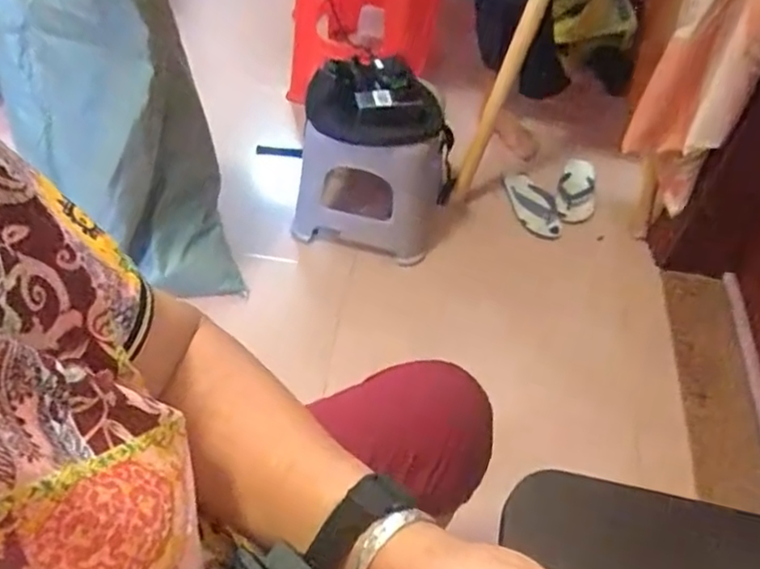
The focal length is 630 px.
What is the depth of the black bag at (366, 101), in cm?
119.7
